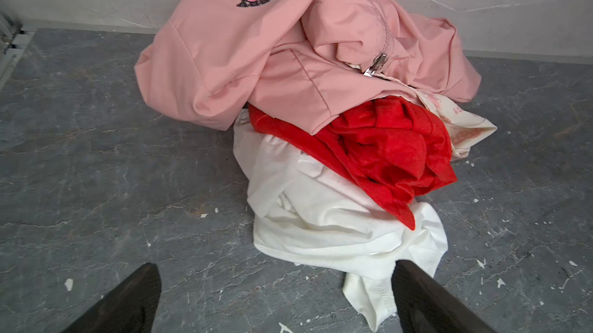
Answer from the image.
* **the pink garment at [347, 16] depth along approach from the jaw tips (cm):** 18.1
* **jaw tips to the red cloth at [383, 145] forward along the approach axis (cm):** 12.4
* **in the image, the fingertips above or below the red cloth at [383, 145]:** below
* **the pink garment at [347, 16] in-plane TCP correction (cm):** right: 6.7, up: 8.5
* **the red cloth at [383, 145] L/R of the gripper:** right
